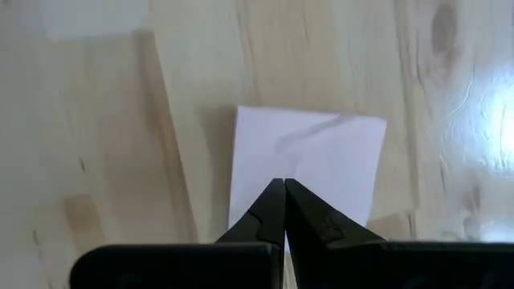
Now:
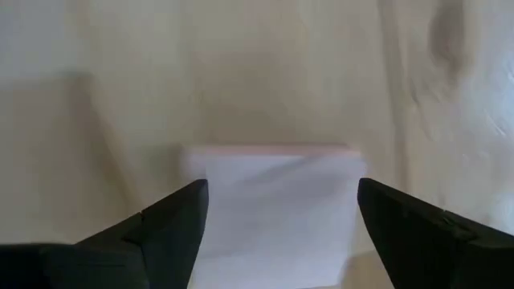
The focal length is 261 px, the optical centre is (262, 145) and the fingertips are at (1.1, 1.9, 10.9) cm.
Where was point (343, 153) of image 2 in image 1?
[365, 120]
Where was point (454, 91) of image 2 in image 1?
[448, 77]
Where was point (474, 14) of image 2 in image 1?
[463, 15]
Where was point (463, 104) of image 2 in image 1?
[455, 88]
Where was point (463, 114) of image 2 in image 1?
[455, 96]
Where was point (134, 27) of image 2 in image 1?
out of view
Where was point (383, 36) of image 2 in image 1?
[396, 26]
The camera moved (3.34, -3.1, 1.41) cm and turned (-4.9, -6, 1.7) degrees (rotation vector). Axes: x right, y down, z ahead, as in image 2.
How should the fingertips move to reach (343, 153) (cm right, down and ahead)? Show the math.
Match in image 1: (365, 120)
Lens distortion: small
With the camera's turn undone = (365, 120) rotated by (4.9, 6, -1.7) degrees = (398, 92)
Parallax in y = 92 - 153 = -61 px
Pixels from centre = 92 - 145 = -53 px
Depth = (focal length * move down - pixels from centre * move ahead) / parallax = (261 * (-3.1) - (-53) * 1.41) / (-61) = (-809.1 - (-74.73)) / (-61) = -734.37 / (-61) = 12.0 cm
Right of the camera = (x - centre x) * depth / focal length = (343 - 262) * 12.0 / 261 = 3.7 cm
Down from the camera = (y - centre y) * depth / focal length = (153 - 145) * 12.0 / 261 = 0.4 cm
Offset = (right, down, depth) - fingertips = (3.7, 0.4, 12.0) - (1.1, 1.9, 10.9) = (2.6, -1.5, 1.1) cm
Between the fingers? no
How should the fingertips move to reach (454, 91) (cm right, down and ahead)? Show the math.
Match in image 1: (448, 77)
Lens distortion: small
With the camera's turn undone = (448, 77) rotated by (4.9, 6, -1.7) degrees = (496, 39)
Parallax in y = 39 - 91 = -52 px
Pixels from centre = 39 - 145 = -106 px
Depth = (focal length * move down - pixels from centre * move ahead) / parallax = (261 * (-3.1) - (-106) * 1.41) / (-52) = (-809.1 - (-149.46)) / (-52) = -659.64 / (-52) = 12.7 cm
Right of the camera ≈ 9.5 cm
Down from the camera ≈ -2.7 cm
Offset = (right, down, depth) - fingertips = (9.5, -2.7, 12.7) - (1.1, 1.9, 10.9) = (8.4, -4.6, 1.8) cm
Between the fingers? no
